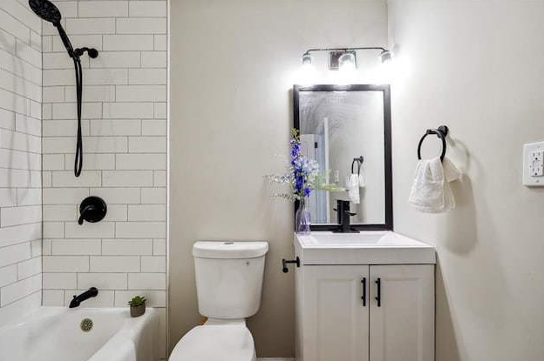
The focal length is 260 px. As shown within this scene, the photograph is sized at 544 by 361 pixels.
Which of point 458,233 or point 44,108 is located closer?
point 458,233

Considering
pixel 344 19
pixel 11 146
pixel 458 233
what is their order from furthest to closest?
1. pixel 344 19
2. pixel 11 146
3. pixel 458 233

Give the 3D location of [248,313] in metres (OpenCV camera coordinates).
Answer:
(-0.14, 0.78, 1.52)

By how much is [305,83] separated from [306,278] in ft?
3.88

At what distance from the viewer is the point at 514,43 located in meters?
0.82

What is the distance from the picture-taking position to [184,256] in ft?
5.51

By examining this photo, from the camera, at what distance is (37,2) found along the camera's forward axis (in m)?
1.21

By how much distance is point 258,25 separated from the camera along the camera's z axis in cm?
171

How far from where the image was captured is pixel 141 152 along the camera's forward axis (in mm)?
1599

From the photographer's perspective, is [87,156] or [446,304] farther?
[87,156]

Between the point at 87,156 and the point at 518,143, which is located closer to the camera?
the point at 518,143

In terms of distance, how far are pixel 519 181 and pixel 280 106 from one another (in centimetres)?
124

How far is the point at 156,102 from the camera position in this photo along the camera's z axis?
1.61 metres

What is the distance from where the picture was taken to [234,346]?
123cm

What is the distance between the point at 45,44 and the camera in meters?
1.58

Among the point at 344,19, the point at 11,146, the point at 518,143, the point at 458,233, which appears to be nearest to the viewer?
the point at 518,143

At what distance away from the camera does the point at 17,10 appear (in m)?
1.40

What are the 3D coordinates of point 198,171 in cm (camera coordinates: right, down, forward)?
(-48, -6, 169)

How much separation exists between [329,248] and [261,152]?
0.77 m

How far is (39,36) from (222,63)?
1.10 m

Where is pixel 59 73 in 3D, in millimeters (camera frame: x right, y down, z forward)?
(-1299, -656, 1577)

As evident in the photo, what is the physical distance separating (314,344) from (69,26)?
2.28 metres

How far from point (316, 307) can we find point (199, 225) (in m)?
0.88
